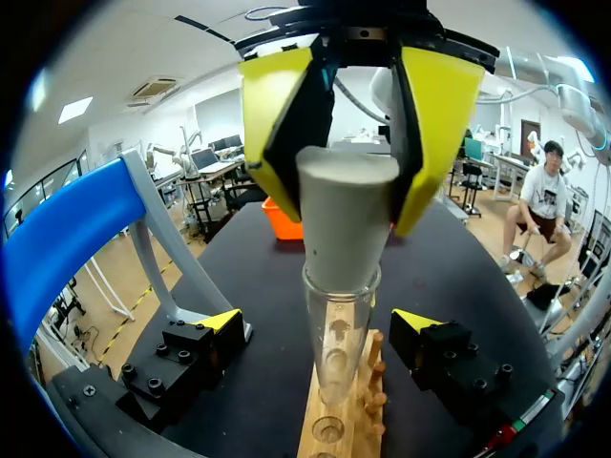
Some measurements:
Work out how far the spot at column 193, row 276 is from the camera's viewpoint. I need it in metres. A rough figure will do. Answer: 0.2 meters
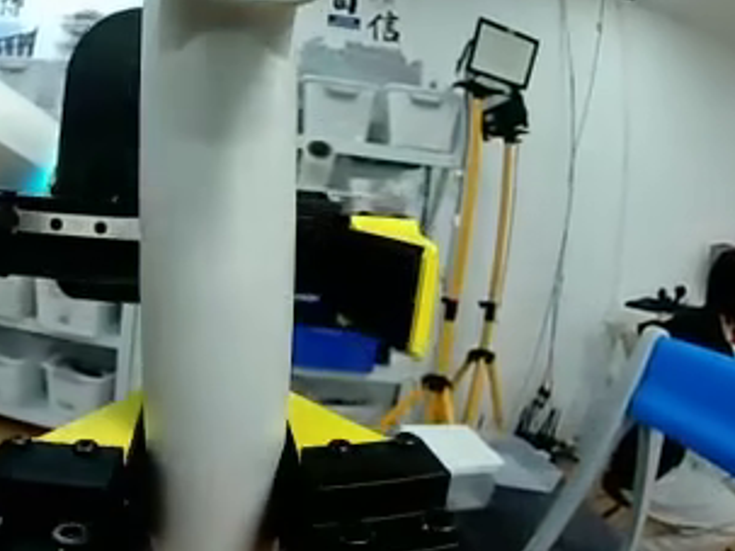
Work out how far the spot at column 15, row 64 is from the camera's viewpoint. I need it in metres. A rough figure will do. Answer: 1.6 meters
